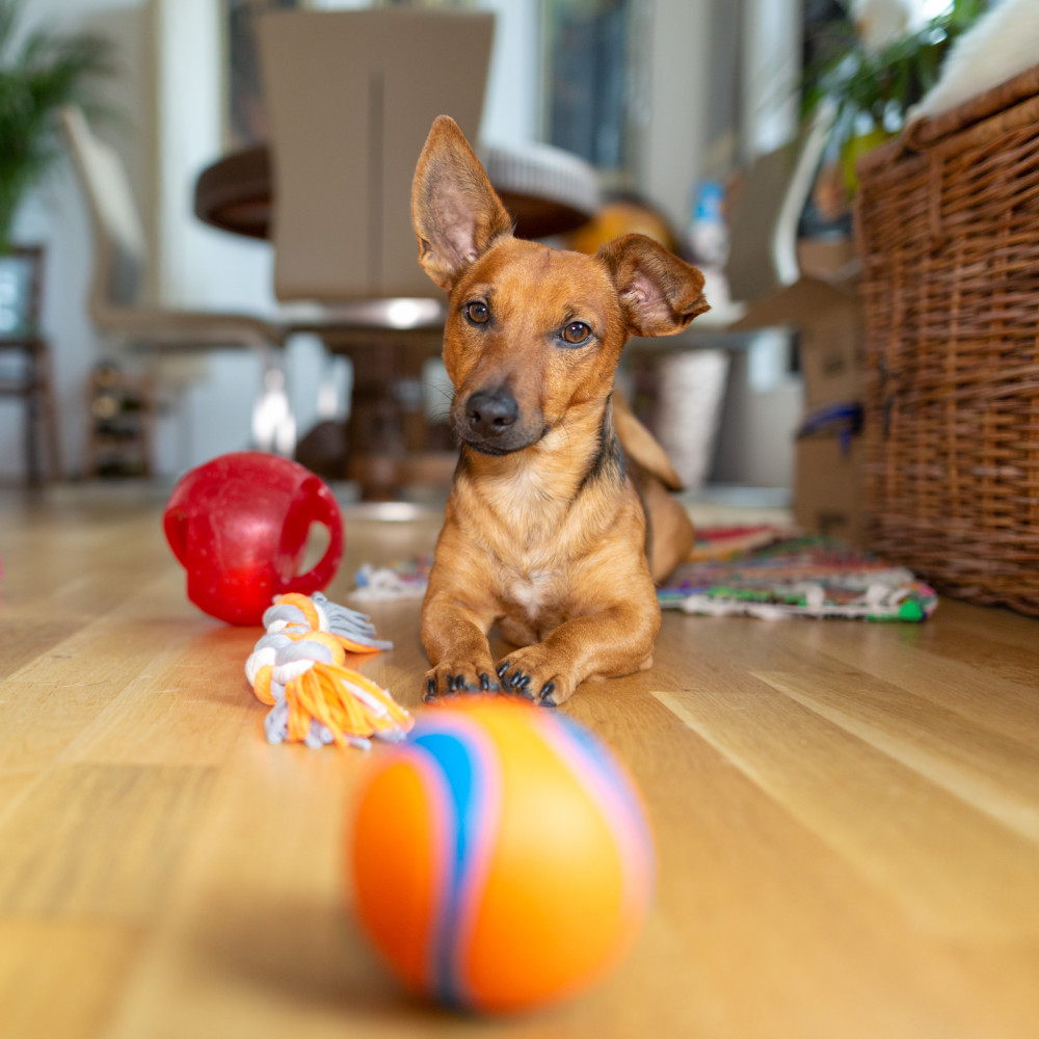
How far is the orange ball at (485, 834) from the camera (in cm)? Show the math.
Edges: (500, 695), (500, 1013)
True size ≈ 18.6 cm
Apparent size = 1013 - 695 = 318 px
Focal length ≈ 930 px
Distance from the camera = focal length · true size / apparent size = 930 · 18.6 / 318 = 54.4 cm
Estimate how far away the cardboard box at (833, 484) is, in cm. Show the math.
Edges: (829, 436), (828, 535)
True size ≈ 32.0 cm
Apparent size = √((829 - 828)² + (535 - 436)²) = 99 px
Distance from the camera = focal length · true size / apparent size = 930 · 32.0 / 99 = 300.6 cm
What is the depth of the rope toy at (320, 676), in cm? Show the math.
Edges: (264, 721), (412, 721)
True size ≈ 17.1 cm
Apparent size = 412 - 264 = 148 px
Distance from the camera = focal length · true size / apparent size = 930 · 17.1 / 148 = 107.5 cm
